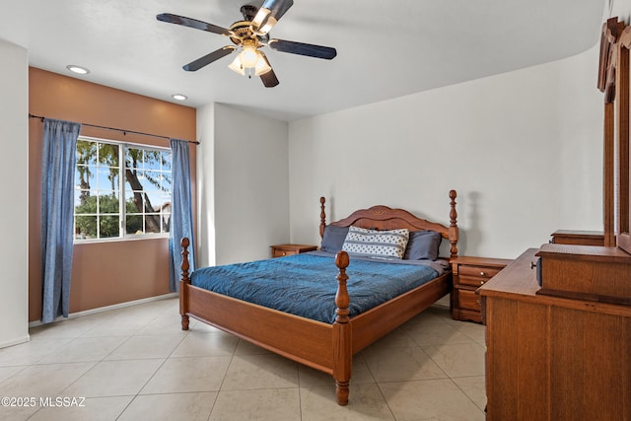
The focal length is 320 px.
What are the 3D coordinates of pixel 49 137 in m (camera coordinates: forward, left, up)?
(3.28, 2.70, 0.74)

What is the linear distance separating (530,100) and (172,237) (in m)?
4.48

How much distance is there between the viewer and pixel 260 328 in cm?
238

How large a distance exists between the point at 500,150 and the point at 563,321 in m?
2.83

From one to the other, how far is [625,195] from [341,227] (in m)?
3.32

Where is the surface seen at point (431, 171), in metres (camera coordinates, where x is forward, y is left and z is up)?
(3.96, -1.42, 0.48)

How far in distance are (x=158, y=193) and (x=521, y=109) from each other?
14.6ft

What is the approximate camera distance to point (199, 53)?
2951 mm

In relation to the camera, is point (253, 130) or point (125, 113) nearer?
point (125, 113)

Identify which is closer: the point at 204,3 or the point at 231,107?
the point at 204,3

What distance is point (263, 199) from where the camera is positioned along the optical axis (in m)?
4.95

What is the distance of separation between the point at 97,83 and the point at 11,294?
2342 mm

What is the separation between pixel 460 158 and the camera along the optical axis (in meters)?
3.75

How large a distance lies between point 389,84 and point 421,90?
48 centimetres

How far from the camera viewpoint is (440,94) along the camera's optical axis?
3.88 meters

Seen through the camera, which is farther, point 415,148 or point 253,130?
point 253,130

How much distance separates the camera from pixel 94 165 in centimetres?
375

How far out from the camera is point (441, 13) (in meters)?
2.37

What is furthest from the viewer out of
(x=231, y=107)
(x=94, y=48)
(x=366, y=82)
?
(x=231, y=107)

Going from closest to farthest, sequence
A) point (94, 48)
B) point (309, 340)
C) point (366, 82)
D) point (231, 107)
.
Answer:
point (309, 340)
point (94, 48)
point (366, 82)
point (231, 107)

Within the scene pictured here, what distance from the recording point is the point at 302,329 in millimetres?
2117

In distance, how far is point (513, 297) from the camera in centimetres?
122

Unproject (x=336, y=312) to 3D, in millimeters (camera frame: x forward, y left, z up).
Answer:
(1981, -130, -624)
